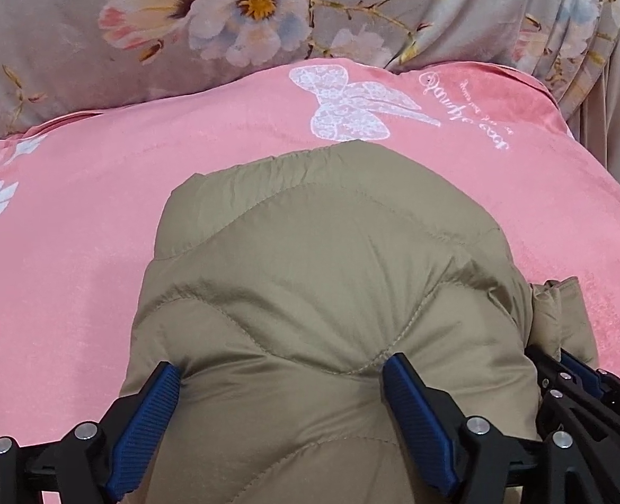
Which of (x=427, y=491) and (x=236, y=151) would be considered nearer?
(x=427, y=491)

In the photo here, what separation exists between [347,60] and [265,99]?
233mm

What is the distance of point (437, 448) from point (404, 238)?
8.9 cm

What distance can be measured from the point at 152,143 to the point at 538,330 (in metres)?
0.471

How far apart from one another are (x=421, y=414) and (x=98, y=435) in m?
0.086

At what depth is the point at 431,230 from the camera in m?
0.148

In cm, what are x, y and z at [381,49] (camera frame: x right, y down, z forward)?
(15.6, -41.7, 56.8)

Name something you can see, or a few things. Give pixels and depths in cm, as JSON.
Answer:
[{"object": "grey floral quilt", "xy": [120, 21], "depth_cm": 36.1}, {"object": "tan quilted puffer jacket", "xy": [321, 271], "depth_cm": 12.3}, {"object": "pink blanket", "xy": [41, 260], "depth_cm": 26.6}]

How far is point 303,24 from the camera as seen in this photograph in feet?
1.669

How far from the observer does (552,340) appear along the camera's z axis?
0.157 meters

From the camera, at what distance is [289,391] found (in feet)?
0.324

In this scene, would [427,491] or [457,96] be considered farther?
[457,96]

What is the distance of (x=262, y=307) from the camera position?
0.115m

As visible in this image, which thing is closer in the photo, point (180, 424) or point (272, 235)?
point (180, 424)

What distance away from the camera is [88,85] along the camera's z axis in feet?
1.457

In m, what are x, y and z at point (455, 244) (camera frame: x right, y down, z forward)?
(0.069, -0.004, 0.144)

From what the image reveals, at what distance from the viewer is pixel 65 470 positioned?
4.4 cm

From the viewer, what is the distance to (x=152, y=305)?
128 millimetres
